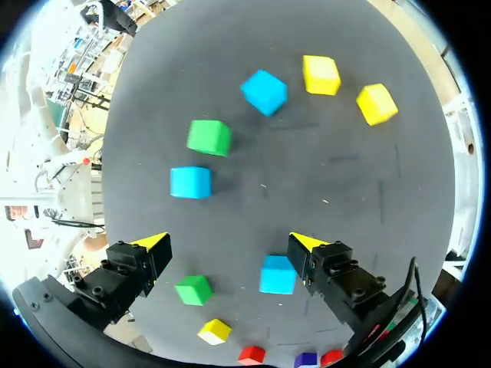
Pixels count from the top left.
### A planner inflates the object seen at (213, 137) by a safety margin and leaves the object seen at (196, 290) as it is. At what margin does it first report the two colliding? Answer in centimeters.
14.6 centimeters

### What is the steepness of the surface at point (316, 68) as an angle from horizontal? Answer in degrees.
4 deg

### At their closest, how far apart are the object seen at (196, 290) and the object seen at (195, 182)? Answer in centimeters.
10.3 centimeters

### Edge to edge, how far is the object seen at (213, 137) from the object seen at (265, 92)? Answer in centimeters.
3.3 centimeters

